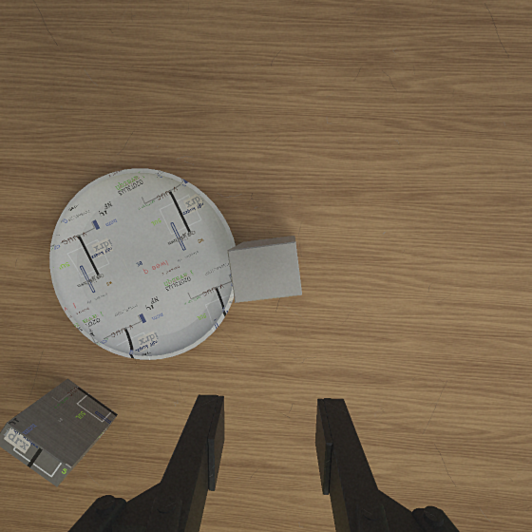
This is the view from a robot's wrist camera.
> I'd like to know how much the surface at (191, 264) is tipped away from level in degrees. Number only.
0
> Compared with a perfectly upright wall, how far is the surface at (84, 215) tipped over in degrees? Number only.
66
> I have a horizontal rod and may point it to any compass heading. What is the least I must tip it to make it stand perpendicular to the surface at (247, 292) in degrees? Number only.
90
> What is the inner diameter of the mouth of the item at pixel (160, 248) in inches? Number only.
6
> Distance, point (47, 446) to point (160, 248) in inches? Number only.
7
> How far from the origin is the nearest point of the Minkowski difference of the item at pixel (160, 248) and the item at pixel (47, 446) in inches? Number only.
2
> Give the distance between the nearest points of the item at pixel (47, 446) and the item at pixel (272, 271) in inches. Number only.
7
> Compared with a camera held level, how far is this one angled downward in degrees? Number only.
82
